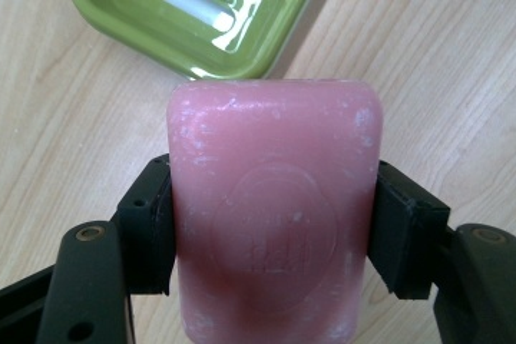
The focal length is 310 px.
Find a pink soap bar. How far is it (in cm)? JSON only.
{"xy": [274, 139], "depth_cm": 7.2}
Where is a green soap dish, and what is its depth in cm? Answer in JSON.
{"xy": [217, 39], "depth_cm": 14.7}
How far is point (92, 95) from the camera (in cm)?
16.8
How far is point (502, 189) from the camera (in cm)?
15.8
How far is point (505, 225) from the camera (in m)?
0.163
